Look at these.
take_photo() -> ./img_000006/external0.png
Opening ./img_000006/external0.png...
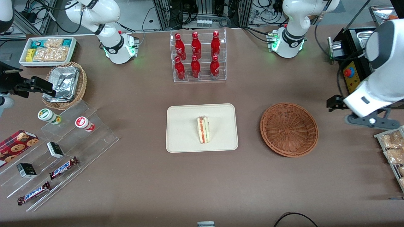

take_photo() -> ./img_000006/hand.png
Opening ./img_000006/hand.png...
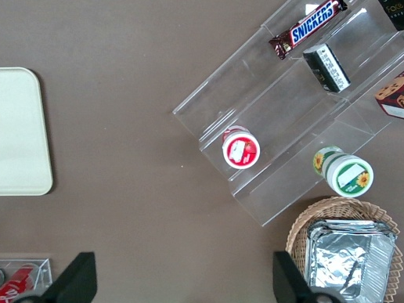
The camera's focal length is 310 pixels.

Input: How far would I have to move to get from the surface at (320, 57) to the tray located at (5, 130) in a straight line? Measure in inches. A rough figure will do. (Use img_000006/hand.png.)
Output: Approximately 23 inches.
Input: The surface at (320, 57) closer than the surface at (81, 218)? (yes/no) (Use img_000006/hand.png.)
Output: Yes.
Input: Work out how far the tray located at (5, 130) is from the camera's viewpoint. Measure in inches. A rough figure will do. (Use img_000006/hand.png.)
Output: Approximately 24 inches.
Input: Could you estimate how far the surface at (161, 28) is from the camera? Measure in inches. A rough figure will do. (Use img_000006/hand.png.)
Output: Approximately 22 inches.
